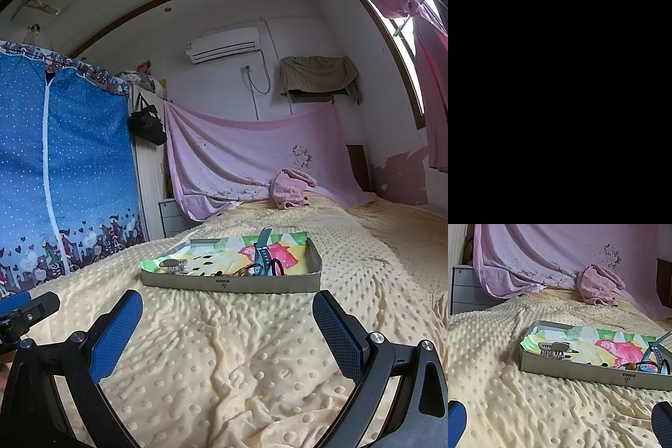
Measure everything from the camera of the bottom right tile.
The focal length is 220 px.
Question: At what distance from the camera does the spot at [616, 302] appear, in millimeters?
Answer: 1372 mm

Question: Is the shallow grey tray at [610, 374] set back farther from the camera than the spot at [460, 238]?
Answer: nope

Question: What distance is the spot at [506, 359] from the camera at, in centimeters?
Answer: 37.9 cm

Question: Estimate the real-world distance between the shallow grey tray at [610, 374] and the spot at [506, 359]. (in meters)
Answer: 0.179 m

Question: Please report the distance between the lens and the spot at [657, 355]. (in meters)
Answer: 0.391 m

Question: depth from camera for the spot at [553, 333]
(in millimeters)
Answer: 577 mm

